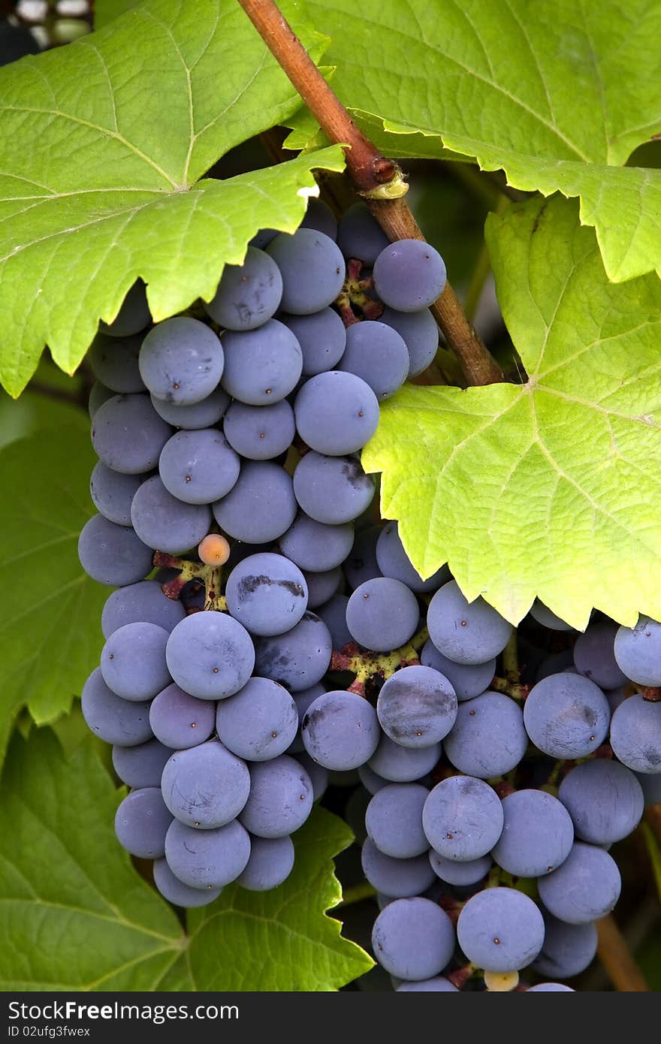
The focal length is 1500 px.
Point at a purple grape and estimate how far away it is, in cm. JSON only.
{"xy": [409, 275], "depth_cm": 30.4}
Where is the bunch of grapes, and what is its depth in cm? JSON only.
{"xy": [252, 519], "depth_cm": 30.2}
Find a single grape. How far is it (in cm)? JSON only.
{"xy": [210, 655], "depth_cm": 29.2}
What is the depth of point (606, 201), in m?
0.310
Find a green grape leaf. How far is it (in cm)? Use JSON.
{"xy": [276, 927], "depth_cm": 34.8}
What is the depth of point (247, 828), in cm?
30.8
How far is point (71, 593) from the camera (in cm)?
41.4
